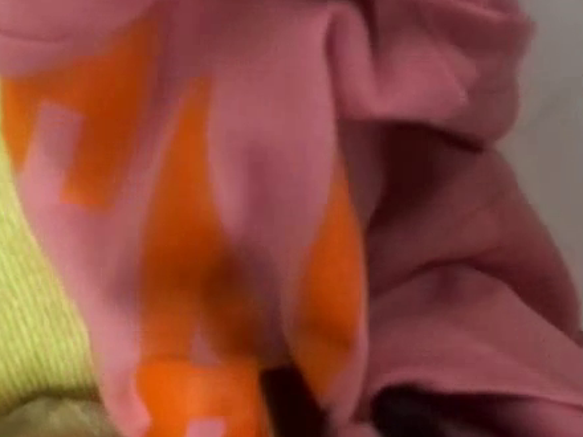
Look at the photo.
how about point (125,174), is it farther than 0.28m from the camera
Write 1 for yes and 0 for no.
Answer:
0
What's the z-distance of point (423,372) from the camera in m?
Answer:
0.158m
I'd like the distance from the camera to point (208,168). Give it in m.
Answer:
0.160m
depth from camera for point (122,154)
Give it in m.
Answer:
0.163m
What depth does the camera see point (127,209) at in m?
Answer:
0.163m
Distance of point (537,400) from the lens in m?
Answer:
0.157m
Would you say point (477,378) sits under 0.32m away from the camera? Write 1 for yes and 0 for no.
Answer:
1
